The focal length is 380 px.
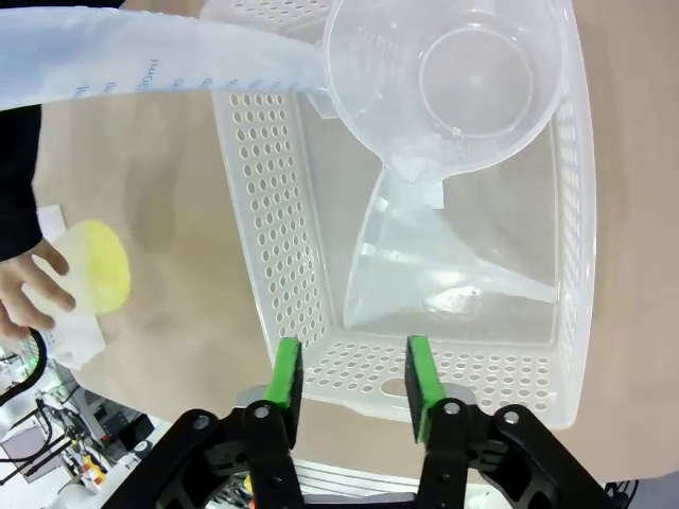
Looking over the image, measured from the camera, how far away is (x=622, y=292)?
0.219 m

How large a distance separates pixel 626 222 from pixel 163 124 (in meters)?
0.423

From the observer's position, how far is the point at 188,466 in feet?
0.263

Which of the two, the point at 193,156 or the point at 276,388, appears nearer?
the point at 276,388

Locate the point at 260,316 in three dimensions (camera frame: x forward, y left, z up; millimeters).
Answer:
(265, 57, -38)

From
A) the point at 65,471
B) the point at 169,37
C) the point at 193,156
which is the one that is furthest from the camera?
the point at 65,471

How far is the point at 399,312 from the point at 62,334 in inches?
28.71

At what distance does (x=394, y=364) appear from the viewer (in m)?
0.286

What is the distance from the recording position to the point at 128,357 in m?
0.567

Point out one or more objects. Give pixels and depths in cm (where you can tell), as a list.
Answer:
- flask [97, 268]
- funnel [424, 266]: 28.3 cm
- clear beaker [456, 86]

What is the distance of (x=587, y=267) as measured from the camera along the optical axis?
6.47 inches

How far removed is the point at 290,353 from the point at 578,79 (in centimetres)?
17.4

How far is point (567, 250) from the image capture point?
0.712 feet

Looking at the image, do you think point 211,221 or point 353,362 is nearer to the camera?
point 353,362

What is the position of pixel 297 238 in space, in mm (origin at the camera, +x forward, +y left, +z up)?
(292, 34, 19)

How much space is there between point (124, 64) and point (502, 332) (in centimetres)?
28.6

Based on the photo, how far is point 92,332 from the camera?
56.8cm

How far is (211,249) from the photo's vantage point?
38.0cm
